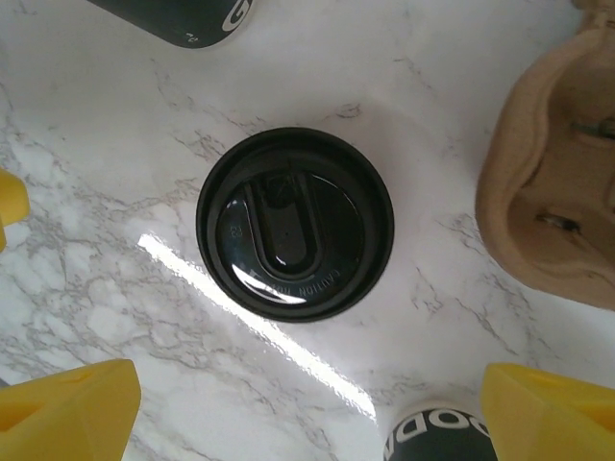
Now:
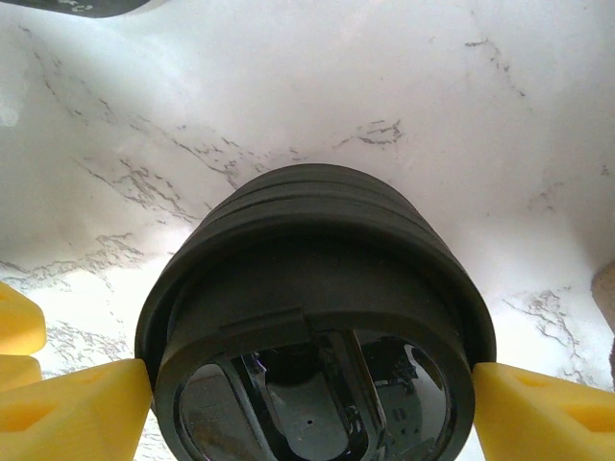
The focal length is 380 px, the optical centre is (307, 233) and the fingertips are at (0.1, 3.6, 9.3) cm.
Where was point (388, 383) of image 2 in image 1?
[328, 211]
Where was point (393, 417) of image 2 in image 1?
[331, 235]
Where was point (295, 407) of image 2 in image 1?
[279, 223]
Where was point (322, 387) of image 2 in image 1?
[294, 211]
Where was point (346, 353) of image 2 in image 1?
[306, 185]
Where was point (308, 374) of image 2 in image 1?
[287, 203]
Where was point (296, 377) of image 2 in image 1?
[281, 204]
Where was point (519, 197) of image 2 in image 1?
[435, 149]
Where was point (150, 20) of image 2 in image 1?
[225, 50]
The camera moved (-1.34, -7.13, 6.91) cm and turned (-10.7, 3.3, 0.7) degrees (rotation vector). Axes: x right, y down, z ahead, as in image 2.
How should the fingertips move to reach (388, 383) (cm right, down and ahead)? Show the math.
Match in image 1: (328, 211)
Lens distortion: small
Corrected for the turn = (328, 211) rotated by (10.7, -3.3, -0.7) degrees = (306, 138)
Disparity in y = 138 - 383 = -245 px
Pixels from centre = 138 - 233 = -95 px
Depth = (focal length * move down - pixels from centre * move ahead) / disparity = (380 * (-7.13) - (-95) * 6.91) / (-245) = (-2709.4 - (-656.45)) / (-245) = -2052.95 / (-245) = 8.4 cm
Right of the camera = (x - centre x) * depth / focal length = (388 - 307) * 8.4 / 380 = 1.8 cm
Down from the camera = (y - centre y) * depth / focal length = (383 - 233) * 8.4 / 380 = 3.3 cm
Offset = (right, down, depth) - fingertips = (1.8, 3.3, 8.4) - (0.1, 3.6, 9.3) = (1.7, -0.3, -0.9) cm
Is that point where the fingertips would close? yes
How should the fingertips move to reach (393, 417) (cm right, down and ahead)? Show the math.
Match in image 1: (331, 235)
Lens distortion: small
Corrected for the turn = (331, 235) rotated by (10.7, -3.3, -0.7) degrees = (309, 163)
Disparity in y = 163 - 417 = -254 px
Pixels from centre = 163 - 233 = -70 px
Depth = (focal length * move down - pixels from centre * move ahead) / disparity = (380 * (-7.13) - (-70) * 6.91) / (-254) = (-2709.4 - (-483.7)) / (-254) = -2225.7 / (-254) = 8.8 cm
Right of the camera = (x - centre x) * depth / focal length = (393 - 307) * 8.8 / 380 = 2.0 cm
Down from the camera = (y - centre y) * depth / focal length = (417 - 233) * 8.8 / 380 = 4.3 cm
Offset = (right, down, depth) - fingertips = (2.0, 4.3, 8.8) - (0.1, 3.6, 9.3) = (1.9, 0.7, -0.5) cm
Is that point where the fingertips would close? yes
